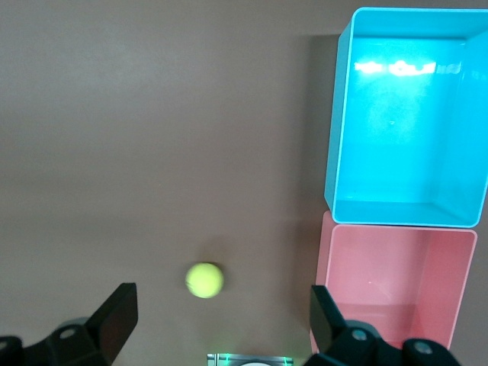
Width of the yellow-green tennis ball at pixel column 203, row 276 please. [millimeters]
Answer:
~75mm
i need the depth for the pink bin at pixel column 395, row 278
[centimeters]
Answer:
~62.1cm
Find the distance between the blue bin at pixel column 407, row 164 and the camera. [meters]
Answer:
~0.563m
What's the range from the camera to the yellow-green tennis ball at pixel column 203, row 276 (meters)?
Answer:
~0.592m
